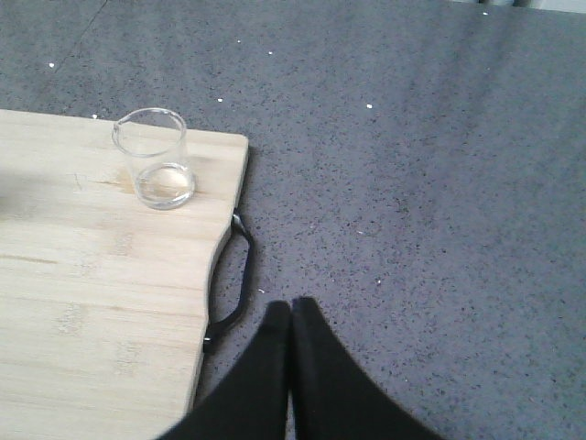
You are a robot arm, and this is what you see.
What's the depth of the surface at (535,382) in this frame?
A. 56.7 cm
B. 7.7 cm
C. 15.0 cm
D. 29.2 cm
D. 29.2 cm
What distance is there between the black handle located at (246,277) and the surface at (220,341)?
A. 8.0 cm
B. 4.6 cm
B. 4.6 cm
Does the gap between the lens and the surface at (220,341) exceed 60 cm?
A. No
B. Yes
A. No
